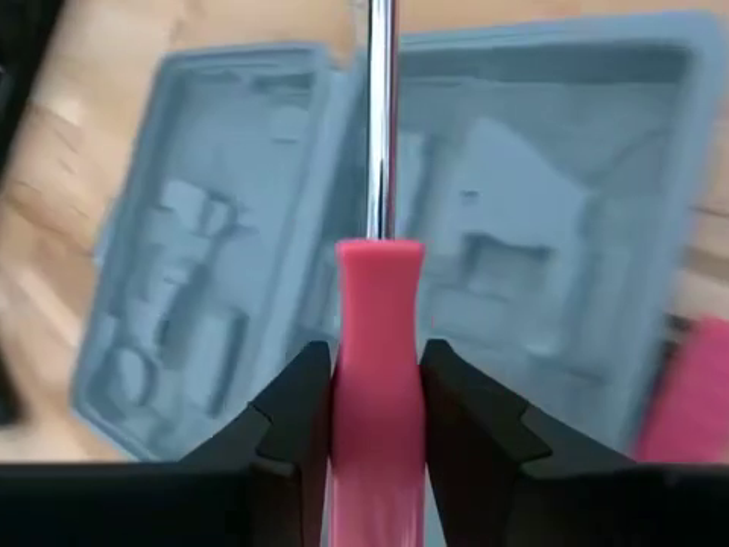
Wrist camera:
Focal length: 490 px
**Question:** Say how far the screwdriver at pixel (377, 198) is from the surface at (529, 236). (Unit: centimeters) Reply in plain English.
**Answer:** I'd say 7.2 cm.

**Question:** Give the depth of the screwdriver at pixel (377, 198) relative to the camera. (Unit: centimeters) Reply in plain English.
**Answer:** Depth: 10.2 cm.

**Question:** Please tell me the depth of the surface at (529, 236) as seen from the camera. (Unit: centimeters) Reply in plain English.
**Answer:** Estimated at 15.5 cm.

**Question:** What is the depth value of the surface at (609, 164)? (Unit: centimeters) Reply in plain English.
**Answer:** I'd say 15.5 cm.

